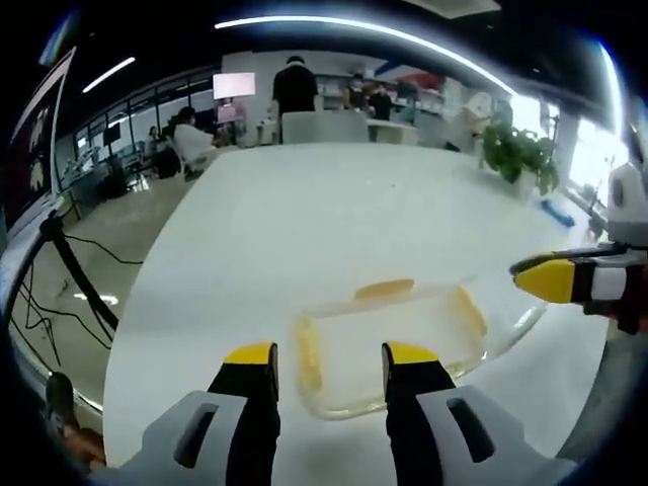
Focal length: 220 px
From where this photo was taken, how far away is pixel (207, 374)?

13.7 centimetres.

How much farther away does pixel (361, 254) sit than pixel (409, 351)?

18.4 centimetres.

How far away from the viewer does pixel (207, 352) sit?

15.4 centimetres.

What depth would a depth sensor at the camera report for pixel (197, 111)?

345.7 centimetres.

